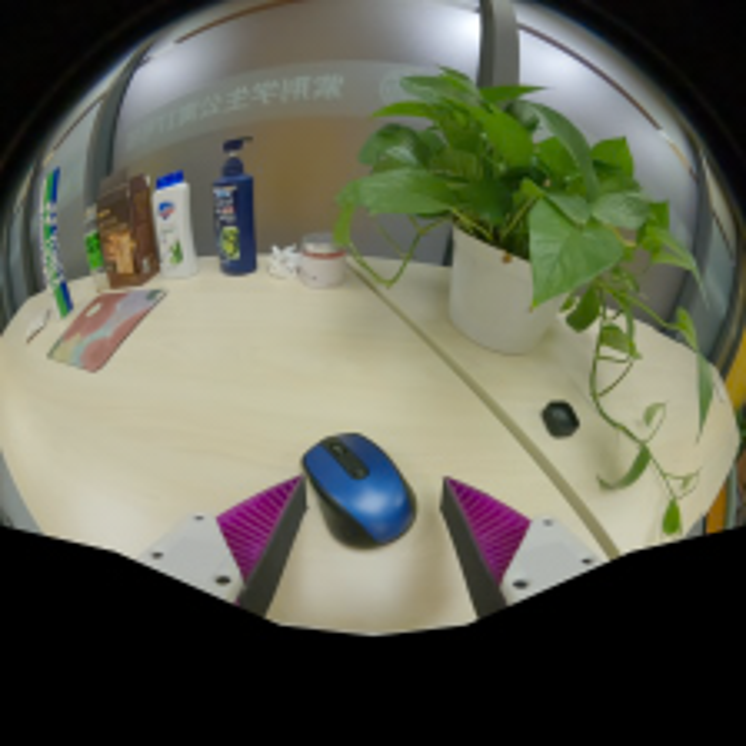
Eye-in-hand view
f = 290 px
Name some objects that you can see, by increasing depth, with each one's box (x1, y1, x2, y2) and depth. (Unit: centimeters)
blue computer mouse: [303, 433, 416, 546]; 16.8 cm
small black plastic object: [543, 400, 579, 436]; 25.4 cm
white bottle: [153, 173, 196, 280]; 32.0 cm
dark blue pump bottle: [213, 137, 256, 276]; 33.5 cm
white jar: [300, 233, 346, 290]; 38.8 cm
small white figurine: [266, 246, 300, 280]; 43.4 cm

